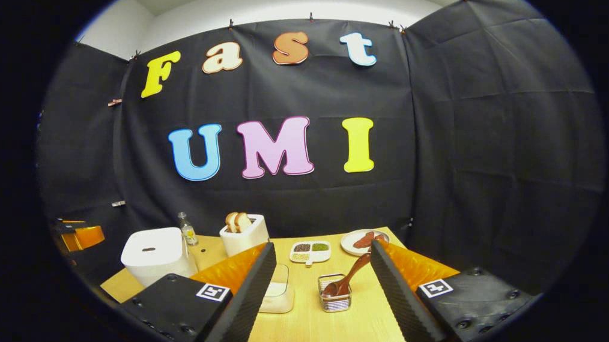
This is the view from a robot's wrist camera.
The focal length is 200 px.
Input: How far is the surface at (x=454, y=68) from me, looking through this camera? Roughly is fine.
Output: 605 mm
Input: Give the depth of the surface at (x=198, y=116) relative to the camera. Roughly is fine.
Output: 833 mm
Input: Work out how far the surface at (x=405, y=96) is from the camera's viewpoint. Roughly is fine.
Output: 935 mm
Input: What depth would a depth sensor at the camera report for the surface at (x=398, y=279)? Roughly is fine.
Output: 79 mm
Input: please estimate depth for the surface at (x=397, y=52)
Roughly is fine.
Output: 925 mm
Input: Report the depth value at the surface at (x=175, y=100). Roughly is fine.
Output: 782 mm
